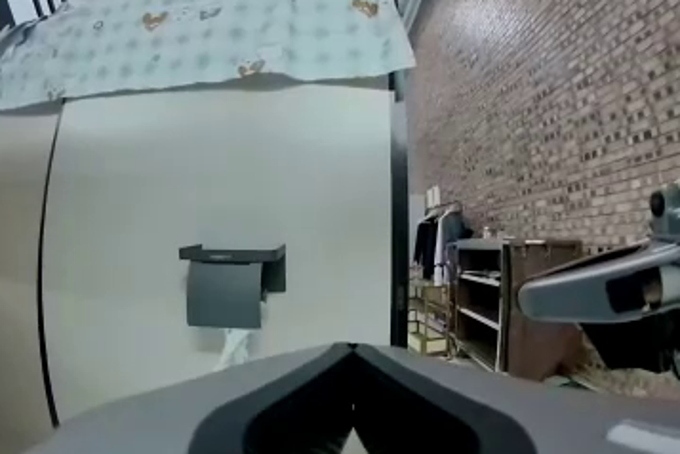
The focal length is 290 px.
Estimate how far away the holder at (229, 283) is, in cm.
47.7
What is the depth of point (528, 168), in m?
2.23
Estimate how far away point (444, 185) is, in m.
3.92
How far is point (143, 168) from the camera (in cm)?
57.6
